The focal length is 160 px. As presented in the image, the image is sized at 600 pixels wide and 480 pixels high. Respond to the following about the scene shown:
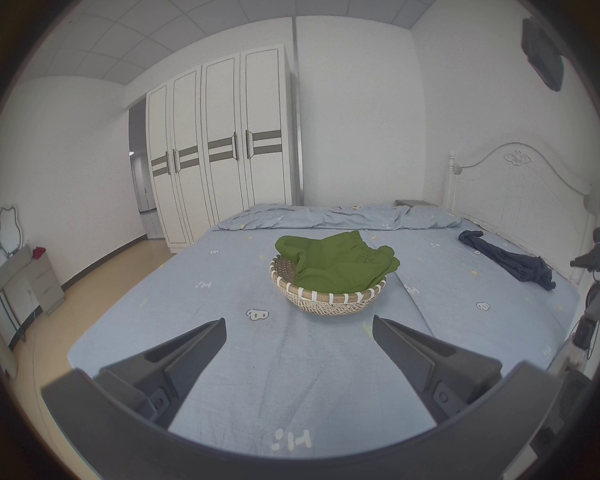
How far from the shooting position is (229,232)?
0.906m

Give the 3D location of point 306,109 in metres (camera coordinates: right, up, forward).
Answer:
(0.077, 1.438, 1.485)

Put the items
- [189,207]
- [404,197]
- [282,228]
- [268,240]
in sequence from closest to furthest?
[268,240]
[282,228]
[189,207]
[404,197]

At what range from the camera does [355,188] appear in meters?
1.782

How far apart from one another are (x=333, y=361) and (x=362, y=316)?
0.125 meters

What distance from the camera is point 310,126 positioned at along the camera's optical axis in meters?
1.560

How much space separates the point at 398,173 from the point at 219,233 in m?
1.980

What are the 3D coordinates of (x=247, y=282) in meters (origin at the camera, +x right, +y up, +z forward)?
(-0.155, -0.126, 0.460)

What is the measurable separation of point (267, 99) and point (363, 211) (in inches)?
47.07

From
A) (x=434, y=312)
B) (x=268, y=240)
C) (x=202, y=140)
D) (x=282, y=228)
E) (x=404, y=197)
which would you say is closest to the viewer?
(x=434, y=312)

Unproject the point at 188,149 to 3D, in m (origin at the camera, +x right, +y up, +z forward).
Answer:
(-1.064, 0.867, 1.241)

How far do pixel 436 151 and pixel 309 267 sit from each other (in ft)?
6.772

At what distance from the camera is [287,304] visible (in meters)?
0.374

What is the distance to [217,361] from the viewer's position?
231 millimetres

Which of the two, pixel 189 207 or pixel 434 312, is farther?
pixel 189 207

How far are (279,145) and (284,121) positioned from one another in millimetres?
206

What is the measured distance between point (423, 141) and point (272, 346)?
2.434 meters

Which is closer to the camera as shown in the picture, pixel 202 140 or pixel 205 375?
pixel 205 375

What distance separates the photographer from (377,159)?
1.638 meters

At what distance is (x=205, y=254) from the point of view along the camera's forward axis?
0.643 m

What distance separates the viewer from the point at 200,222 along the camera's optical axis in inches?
60.07

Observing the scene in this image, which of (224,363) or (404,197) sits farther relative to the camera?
(404,197)

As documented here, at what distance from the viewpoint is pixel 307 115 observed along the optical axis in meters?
1.509
